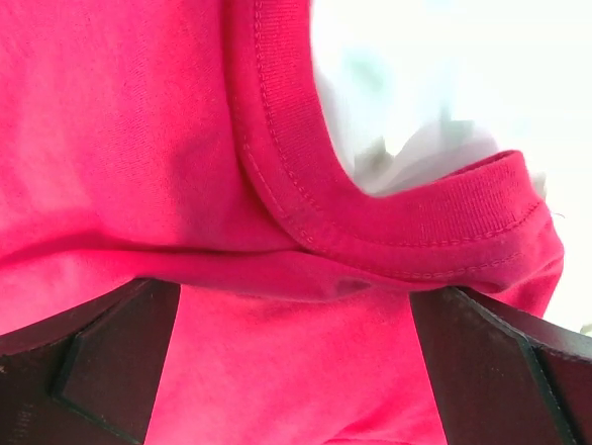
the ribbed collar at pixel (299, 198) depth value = 4.7 inches
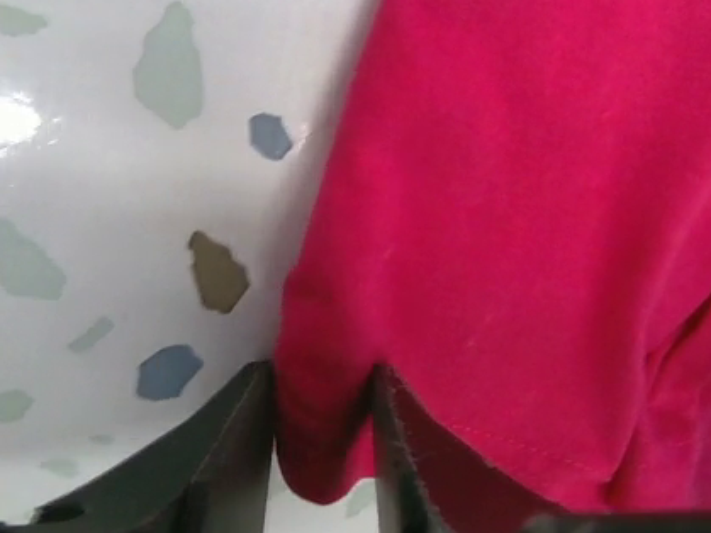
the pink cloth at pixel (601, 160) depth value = 5.7 inches
